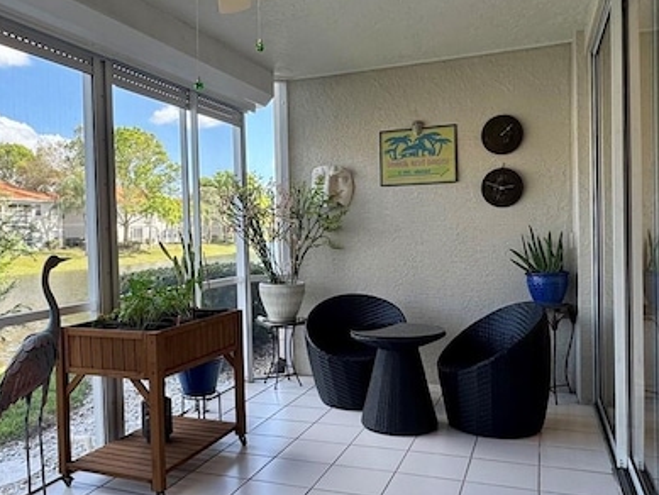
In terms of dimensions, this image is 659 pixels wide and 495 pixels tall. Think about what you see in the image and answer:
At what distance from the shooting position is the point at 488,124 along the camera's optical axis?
4.74 meters

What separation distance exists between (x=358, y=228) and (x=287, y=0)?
2154 mm

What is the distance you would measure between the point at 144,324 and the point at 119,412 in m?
0.92

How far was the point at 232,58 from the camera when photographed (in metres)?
4.35

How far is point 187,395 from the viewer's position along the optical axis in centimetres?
407

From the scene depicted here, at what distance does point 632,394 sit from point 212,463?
2229mm

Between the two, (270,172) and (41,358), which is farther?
(270,172)

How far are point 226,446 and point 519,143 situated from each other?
3.11 metres

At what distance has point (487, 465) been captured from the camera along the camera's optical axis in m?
3.35

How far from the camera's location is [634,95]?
2739 mm

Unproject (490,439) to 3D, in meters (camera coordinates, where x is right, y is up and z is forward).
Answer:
(0.99, -1.19, 3.75)

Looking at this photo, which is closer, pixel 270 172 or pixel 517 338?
pixel 517 338

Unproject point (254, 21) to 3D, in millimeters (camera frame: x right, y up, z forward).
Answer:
(-487, 1461, 3789)

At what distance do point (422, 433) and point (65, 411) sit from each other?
217 cm

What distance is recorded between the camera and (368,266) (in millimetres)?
5085

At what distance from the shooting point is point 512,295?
4.77 metres

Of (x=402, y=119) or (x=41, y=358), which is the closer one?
(x=41, y=358)

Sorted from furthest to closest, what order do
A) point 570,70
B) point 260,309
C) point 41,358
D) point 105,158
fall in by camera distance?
point 260,309
point 570,70
point 105,158
point 41,358

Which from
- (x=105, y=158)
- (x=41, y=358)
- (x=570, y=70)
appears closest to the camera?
(x=41, y=358)

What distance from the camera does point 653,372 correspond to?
2.45m

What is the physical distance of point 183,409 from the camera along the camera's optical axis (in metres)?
4.43

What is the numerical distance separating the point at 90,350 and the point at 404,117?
10.4 feet

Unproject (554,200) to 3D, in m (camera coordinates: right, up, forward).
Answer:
(1.70, 0.35, 4.66)
